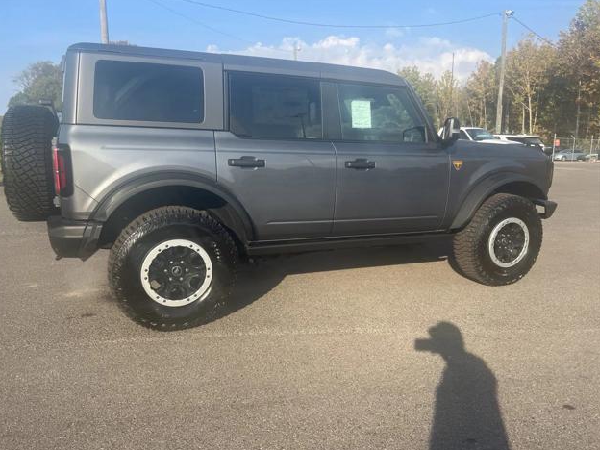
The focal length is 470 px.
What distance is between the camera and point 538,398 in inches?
109

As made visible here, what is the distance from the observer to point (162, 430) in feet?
7.90

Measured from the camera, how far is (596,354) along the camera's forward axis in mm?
3317

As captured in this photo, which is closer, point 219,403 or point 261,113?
point 219,403

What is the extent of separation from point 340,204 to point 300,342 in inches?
48.5

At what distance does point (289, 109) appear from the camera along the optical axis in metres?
3.95

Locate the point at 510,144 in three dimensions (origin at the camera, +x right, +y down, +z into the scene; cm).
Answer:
(216, -82, 488)

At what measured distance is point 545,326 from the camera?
3750 millimetres

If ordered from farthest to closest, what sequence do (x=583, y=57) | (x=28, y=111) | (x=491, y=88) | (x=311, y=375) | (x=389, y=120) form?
(x=491, y=88)
(x=583, y=57)
(x=389, y=120)
(x=28, y=111)
(x=311, y=375)

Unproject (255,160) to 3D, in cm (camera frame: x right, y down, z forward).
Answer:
(-35, -50, 367)

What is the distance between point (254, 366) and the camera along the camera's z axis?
3063 millimetres

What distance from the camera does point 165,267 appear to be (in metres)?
3.53

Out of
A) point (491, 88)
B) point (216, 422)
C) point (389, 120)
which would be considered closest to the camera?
point (216, 422)

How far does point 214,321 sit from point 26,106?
87.9 inches

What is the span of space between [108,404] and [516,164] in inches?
163

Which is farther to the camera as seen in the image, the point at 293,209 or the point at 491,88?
the point at 491,88

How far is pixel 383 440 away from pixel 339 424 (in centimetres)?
24

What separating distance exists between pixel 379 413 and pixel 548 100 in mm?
54802

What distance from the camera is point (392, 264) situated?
5.38 metres

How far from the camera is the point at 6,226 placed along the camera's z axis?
23.9ft

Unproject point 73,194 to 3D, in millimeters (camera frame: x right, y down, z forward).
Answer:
(-1584, -212, 3310)

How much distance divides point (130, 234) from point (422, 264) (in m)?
3.30
